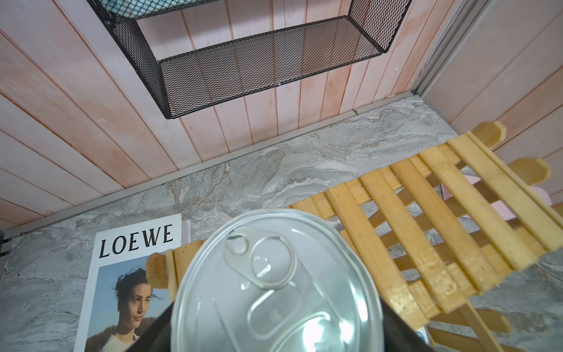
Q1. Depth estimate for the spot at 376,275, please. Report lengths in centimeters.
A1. 13.1 centimeters

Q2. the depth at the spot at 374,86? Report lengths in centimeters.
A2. 54.4 centimeters

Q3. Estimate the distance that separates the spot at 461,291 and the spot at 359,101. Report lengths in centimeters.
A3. 53.3 centimeters

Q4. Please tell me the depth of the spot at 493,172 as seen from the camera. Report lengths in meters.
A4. 0.162 meters

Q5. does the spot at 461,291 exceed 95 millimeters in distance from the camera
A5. yes

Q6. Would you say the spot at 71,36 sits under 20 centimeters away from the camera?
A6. no

